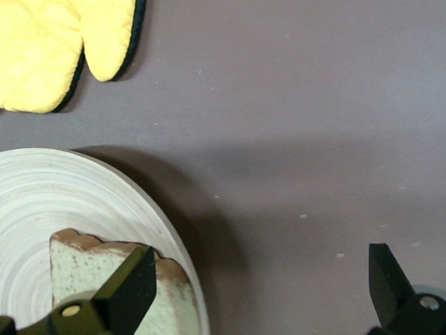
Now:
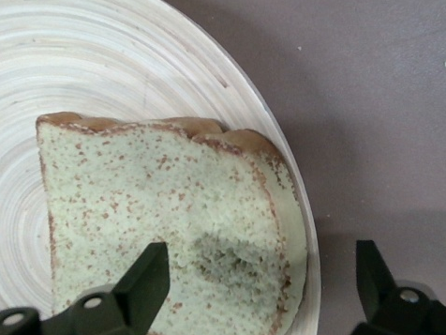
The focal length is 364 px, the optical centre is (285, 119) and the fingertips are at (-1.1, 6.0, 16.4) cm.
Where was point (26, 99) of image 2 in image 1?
[45, 218]
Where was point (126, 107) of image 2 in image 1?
[106, 230]
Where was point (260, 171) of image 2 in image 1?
[171, 291]
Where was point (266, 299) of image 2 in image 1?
out of view
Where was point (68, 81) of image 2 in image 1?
[72, 210]
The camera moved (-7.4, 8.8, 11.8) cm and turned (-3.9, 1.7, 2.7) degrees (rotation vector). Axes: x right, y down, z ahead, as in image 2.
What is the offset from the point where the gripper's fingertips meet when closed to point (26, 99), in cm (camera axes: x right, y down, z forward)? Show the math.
Match in image 1: (45, 218)
Lens distortion: small
Corrected for the turn = (45, 218) rotated by (3.9, -1.7, -2.7) degrees = (38, 205)
Disparity in y = 205 - 99 = 106 px
Pixels from centre = 205 - 119 = 86 px
Depth = (focal length · move down - pixels from centre · move ahead) / disparity = (364 · 8.8 - 86 · 11.8) / 106 = (3203.2 - 1014.8) / 106 = 2188.4 / 106 = 20.6 cm
Right of the camera ≈ -14.8 cm
Down from the camera ≈ -1.1 cm
From the fingertips = (right, down, depth) - fingertips = (-14.8, -1.1, 20.6) - (-1.1, 6.0, 16.4) = (-13.7, -7.1, 4.2) cm
Is that point where the fingertips would close? no
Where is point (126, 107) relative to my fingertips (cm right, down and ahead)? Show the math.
Match in image 1: (106, 230)
Lens distortion: small
Corrected for the turn = (106, 230) rotated by (3.9, -1.7, -2.7) degrees = (101, 213)
Disparity in y = 213 - 107 = 106 px
Pixels from centre = 213 - 119 = 94 px
Depth = (focal length · move down - pixels from centre · move ahead) / disparity = (364 · 8.8 - 94 · 11.8) / 106 = (3203.2 - 1109.2) / 106 = 2094 / 106 = 19.8 cm
Right of the camera = (x - centre x) · depth / focal length = (126 - 285) · 19.8 / 364 = -8.6 cm
Down from the camera = (y - centre y) · depth / focal length = (107 - 119) · 19.8 / 364 = -0.7 cm
From the fingertips = (right, down, depth) - fingertips = (-8.6, -0.7, 19.8) - (-1.1, 6.0, 16.4) = (-7.5, -6.7, 3.4) cm
Is that point where the fingertips would close? no
